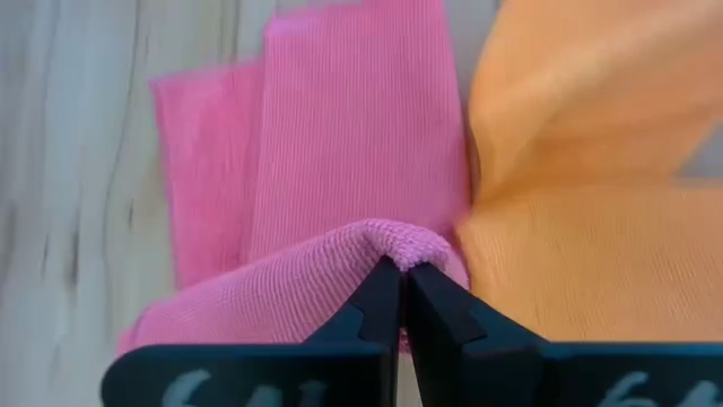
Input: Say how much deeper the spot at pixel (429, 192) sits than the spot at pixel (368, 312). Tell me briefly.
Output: The spot at pixel (429, 192) sits 12.1 centimeters further back.
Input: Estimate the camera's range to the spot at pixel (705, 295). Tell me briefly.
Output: That's 15.3 centimeters.
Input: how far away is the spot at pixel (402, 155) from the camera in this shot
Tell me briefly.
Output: Estimated at 19.5 centimeters.
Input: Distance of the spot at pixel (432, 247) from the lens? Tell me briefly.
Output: 10.0 centimeters, roughly.
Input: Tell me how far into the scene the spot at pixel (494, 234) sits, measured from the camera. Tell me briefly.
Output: I'd estimate 15.7 centimeters.
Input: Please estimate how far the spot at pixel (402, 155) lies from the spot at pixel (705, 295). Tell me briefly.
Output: They're about 14.6 centimeters apart.
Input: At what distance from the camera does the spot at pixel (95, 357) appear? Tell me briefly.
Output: 20.6 centimeters.
